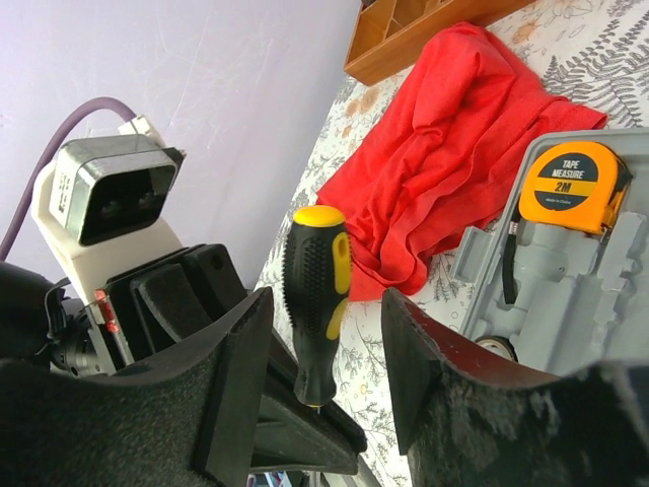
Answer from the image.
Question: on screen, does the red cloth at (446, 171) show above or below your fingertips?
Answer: Above.

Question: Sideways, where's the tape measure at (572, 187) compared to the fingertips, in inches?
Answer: Right: 6 inches.

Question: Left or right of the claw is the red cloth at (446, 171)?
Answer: Right.

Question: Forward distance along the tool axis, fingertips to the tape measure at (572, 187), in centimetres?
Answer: 11 centimetres.

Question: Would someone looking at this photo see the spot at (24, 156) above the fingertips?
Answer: Yes.

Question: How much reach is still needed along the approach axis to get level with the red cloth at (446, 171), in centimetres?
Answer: 20 centimetres.

